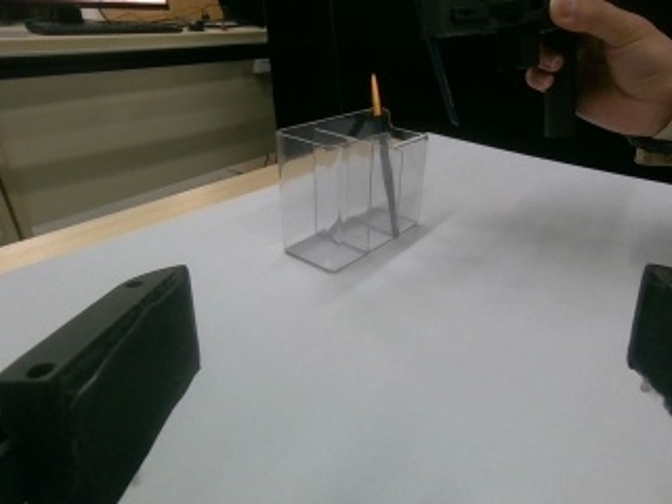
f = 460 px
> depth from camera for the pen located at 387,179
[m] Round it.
I'd estimate 0.36 m.
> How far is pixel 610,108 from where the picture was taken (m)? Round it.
Close to 0.34 m.
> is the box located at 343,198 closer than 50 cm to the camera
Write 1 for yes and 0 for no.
1
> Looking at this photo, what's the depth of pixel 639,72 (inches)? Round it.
The depth is 12 in.
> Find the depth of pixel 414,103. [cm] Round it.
That's 135 cm.
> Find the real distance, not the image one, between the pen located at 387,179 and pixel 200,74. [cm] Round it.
Around 157 cm.
